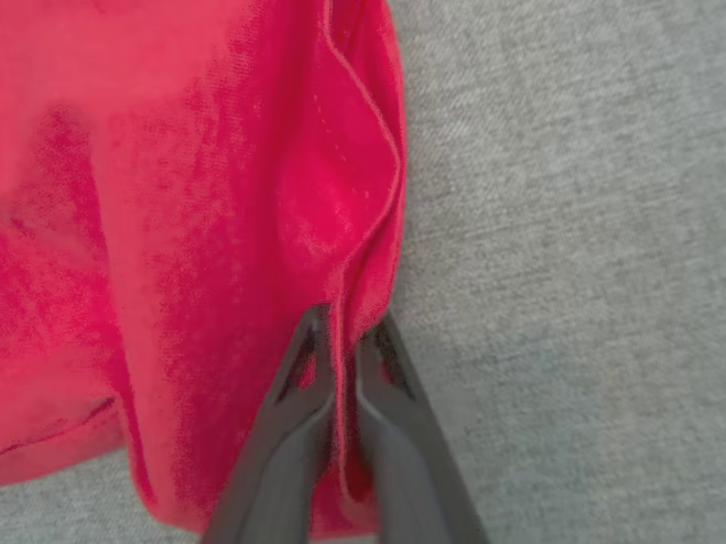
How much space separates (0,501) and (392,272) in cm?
10.5

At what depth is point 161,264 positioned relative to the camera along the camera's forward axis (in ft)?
0.295

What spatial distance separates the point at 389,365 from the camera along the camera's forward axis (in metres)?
0.087

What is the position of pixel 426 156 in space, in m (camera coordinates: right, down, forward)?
(0.012, -0.021, 0.100)

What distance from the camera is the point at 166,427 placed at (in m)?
0.093

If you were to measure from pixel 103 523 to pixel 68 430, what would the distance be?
2.2 cm

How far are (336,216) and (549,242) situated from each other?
0.126 feet

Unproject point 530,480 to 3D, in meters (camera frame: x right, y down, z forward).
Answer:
(0.030, 0.038, 0.100)

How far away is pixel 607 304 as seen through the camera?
3.80 inches

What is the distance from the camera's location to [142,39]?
3.78 inches

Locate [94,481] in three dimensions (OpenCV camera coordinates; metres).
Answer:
(-0.058, 0.046, 0.115)

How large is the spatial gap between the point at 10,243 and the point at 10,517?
6.3 cm

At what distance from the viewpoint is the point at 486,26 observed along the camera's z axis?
0.325ft

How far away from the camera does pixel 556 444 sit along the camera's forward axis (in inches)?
3.91

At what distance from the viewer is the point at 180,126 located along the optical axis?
0.089 m

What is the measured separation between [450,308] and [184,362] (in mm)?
48

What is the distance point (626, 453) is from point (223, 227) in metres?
0.081

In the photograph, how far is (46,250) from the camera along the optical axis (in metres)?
0.109
